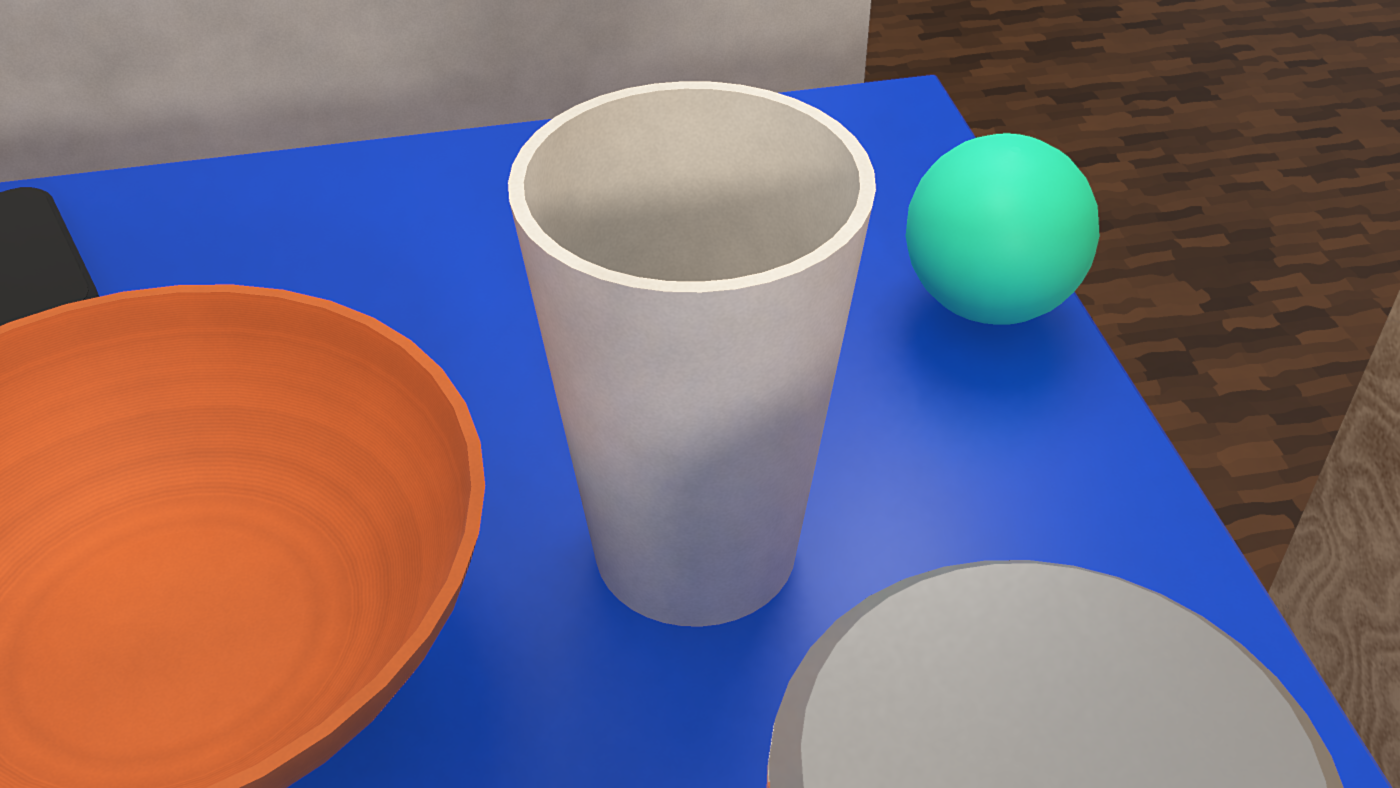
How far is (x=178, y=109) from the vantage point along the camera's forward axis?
1.904ft

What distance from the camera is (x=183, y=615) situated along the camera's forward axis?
12.93 inches

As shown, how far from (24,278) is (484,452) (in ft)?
0.515

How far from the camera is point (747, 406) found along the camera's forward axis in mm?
273

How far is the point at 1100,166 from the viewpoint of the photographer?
1766 mm

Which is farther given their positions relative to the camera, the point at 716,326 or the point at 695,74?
the point at 695,74

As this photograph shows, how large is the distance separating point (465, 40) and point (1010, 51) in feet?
5.008

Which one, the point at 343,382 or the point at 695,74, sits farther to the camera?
the point at 695,74

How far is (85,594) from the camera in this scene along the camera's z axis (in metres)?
0.333

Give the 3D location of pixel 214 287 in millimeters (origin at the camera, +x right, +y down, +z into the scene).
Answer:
(-122, -27, 353)

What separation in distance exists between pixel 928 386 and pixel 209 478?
0.634 feet

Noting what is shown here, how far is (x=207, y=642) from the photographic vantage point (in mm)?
323

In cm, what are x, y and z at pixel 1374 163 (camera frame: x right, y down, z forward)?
(85.3, -29.1, 176.8)

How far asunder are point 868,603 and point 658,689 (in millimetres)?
128

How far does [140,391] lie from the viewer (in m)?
0.357

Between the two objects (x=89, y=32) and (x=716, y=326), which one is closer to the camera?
(x=716, y=326)

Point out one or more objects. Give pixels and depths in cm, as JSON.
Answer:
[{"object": "ball", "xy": [1002, 229], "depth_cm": 37.3}]

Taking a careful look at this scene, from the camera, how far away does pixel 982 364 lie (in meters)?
0.397
